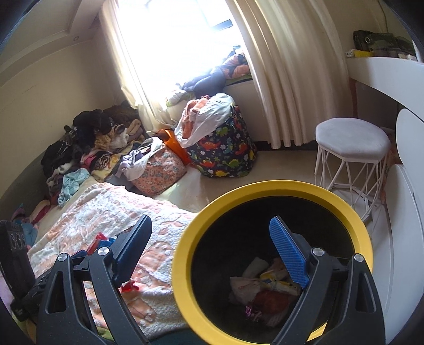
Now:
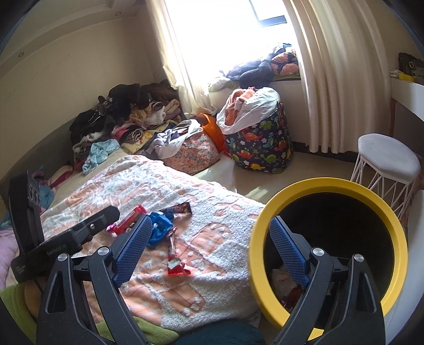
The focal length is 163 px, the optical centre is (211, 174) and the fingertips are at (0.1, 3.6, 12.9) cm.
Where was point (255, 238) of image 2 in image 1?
[178, 255]
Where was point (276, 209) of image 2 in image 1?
[204, 223]
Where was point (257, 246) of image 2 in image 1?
[180, 262]
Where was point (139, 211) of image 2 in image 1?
[100, 238]
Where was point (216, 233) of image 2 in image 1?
[160, 251]
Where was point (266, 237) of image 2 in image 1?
[192, 252]
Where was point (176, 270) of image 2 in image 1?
[127, 287]
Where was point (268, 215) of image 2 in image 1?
[195, 229]
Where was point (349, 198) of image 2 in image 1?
[295, 197]
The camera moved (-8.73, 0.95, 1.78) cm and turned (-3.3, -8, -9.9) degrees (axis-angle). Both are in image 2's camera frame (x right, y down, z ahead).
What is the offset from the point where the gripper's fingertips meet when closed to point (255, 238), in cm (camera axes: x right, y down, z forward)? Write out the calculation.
In image 1: (178, 255)
Lens distortion: too large to triangulate
Estimated depth ≈ 18.6 cm
Right of the camera ≈ 5.5 cm
Down from the camera ≈ 7.9 cm
From the fingertips = (right, down, depth) - fingertips = (5.5, 7.9, 18.6) - (0.1, 3.6, 12.9) = (5.4, 4.3, 5.7) cm
Between the fingers? no
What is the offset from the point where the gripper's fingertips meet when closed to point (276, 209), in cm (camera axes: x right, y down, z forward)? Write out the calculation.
In image 1: (204, 223)
Lens distortion: too large to triangulate
Estimated depth ≈ 22.3 cm
Right of the camera ≈ 9.7 cm
Down from the camera ≈ 5.2 cm
From the fingertips = (right, down, depth) - fingertips = (9.7, 5.2, 22.3) - (0.1, 3.6, 12.9) = (9.6, 1.6, 9.4) cm
Between the fingers? no
